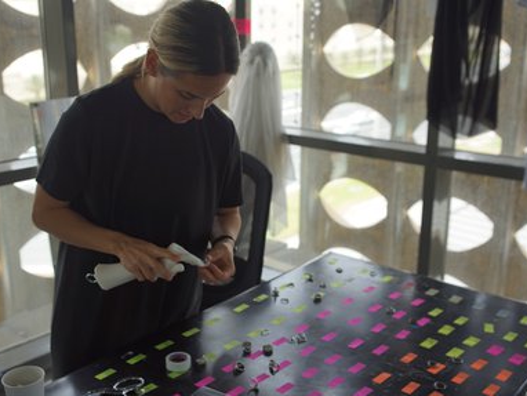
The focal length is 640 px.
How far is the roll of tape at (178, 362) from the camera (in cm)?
140.3
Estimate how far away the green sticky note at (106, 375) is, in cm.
138.6
